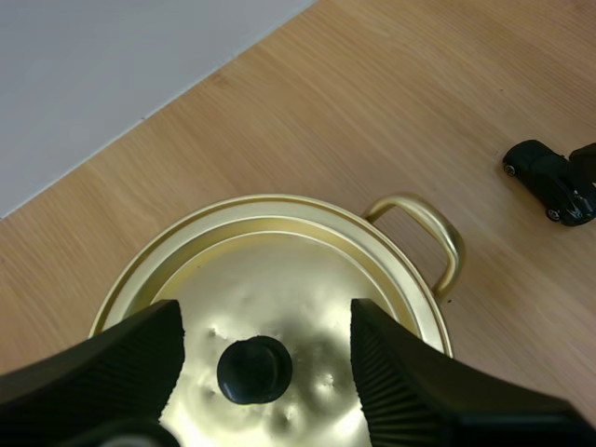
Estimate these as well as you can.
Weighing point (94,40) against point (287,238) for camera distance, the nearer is point (287,238).
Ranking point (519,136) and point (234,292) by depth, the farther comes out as point (519,136).
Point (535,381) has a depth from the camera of 21.6 centimetres.
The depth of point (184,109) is 31.0 centimetres.
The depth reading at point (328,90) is 30.2 centimetres.
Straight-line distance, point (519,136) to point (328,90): 15.3 centimetres.
